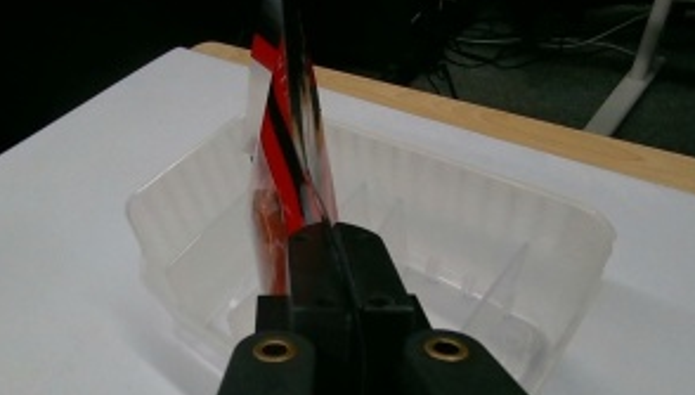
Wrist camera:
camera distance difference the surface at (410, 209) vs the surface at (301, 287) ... 0.245 m
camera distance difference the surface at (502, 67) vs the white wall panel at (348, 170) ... Not in view
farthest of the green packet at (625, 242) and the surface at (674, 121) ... Not in the image
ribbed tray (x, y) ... (544, 211)
